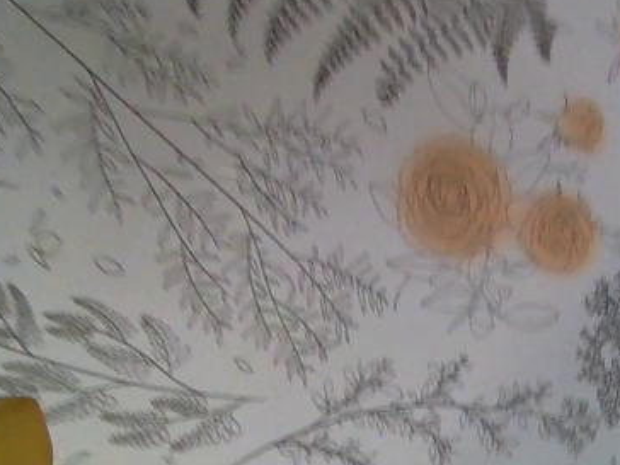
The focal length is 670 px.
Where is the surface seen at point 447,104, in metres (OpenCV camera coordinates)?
(0.046, -0.042, 0.216)

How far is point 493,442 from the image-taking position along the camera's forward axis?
0.708ft

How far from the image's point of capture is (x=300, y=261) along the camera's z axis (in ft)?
0.666

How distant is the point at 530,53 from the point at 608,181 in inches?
2.12

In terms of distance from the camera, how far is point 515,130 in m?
0.221

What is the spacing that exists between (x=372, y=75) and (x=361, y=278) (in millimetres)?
65

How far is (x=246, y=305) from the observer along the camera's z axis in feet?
0.653

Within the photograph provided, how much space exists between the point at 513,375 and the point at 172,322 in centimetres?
11.1

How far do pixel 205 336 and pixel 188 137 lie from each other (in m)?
0.058

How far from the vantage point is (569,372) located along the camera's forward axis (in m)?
0.223

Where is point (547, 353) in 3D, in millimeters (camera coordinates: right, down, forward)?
(80, 41, 221)

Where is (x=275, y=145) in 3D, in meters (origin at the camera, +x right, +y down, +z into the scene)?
(-0.010, -0.027, 0.202)

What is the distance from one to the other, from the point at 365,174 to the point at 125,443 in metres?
0.103

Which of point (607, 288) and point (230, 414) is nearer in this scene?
point (230, 414)

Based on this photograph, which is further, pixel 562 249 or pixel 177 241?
pixel 562 249

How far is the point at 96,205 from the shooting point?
0.624 ft

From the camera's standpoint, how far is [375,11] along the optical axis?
0.211 metres

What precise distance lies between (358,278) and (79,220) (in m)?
0.083

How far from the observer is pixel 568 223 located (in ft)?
0.738

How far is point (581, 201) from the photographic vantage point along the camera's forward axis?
22.7cm

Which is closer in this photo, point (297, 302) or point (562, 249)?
point (297, 302)
